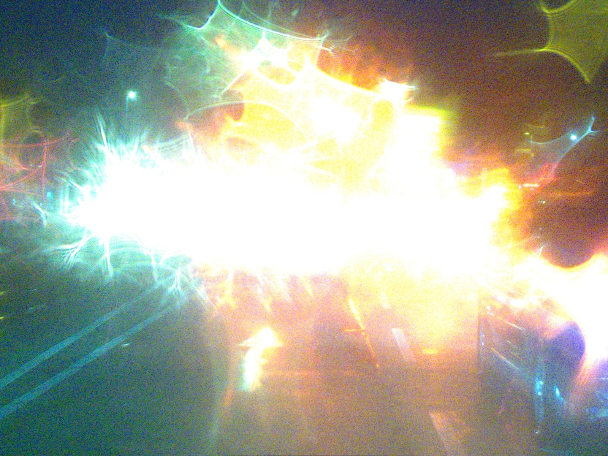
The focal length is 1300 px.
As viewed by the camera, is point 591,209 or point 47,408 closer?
point 591,209

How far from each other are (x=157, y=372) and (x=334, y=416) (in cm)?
278

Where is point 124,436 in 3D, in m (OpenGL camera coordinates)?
(-1.17, -1.35, -8.49)

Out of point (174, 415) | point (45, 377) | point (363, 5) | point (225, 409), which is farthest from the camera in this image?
point (363, 5)

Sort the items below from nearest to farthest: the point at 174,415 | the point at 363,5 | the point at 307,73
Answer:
the point at 174,415 → the point at 307,73 → the point at 363,5

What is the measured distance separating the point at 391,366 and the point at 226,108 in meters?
27.3

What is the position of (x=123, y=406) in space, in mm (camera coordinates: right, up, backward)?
(-1316, -1294, -9506)

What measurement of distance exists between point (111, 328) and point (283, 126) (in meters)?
32.6

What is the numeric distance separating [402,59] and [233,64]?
89.5ft

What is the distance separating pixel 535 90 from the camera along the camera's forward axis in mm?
72266

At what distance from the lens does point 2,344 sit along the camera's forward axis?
524 inches

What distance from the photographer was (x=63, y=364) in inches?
484

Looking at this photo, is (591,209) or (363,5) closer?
(591,209)

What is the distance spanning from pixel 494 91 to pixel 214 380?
63.3 m

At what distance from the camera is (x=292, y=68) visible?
47.1 meters

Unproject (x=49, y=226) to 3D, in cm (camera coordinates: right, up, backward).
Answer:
(-835, 6, -4275)

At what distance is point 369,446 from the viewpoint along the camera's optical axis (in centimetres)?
818

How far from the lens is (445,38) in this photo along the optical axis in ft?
238

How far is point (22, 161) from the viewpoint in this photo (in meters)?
35.9

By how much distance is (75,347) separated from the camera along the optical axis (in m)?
13.2

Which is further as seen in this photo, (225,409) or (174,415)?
(225,409)

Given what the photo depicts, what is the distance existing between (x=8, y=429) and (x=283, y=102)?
39056mm

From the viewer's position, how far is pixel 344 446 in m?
8.04
